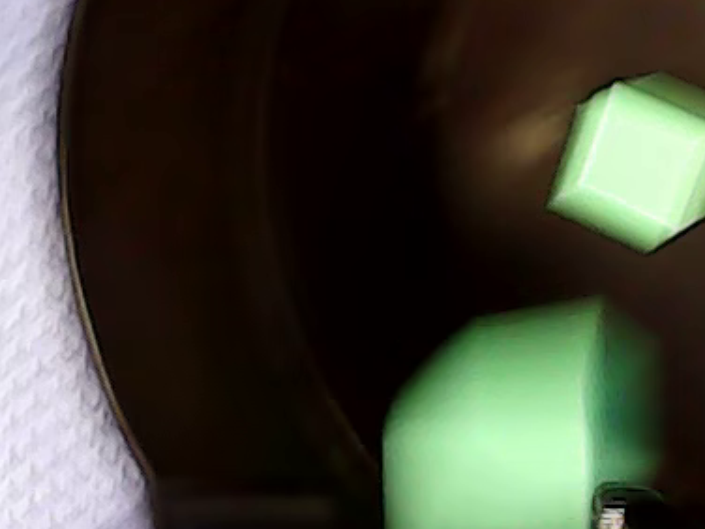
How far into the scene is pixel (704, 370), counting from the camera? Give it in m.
0.180
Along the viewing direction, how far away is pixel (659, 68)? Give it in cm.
17.5
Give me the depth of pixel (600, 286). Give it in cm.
18.8
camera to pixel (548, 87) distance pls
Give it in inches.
7.4
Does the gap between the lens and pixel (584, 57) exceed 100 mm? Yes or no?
Yes
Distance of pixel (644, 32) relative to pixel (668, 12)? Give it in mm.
6
